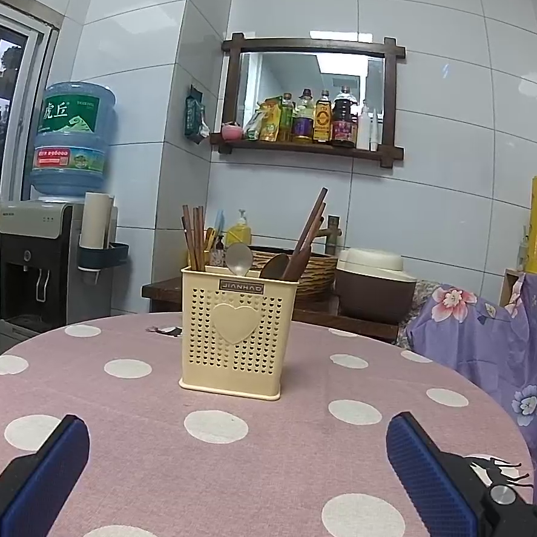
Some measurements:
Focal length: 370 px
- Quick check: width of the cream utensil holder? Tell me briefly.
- Width-wise, the cream utensil holder comes in at 13.4 cm.
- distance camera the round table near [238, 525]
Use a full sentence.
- The round table appears at a camera distance of 25.0 cm.
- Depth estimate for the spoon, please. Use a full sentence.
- From where the picture was taken, the spoon is about 47.5 cm away.
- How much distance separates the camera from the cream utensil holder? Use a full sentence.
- From the lens, the cream utensil holder is about 46.3 cm away.
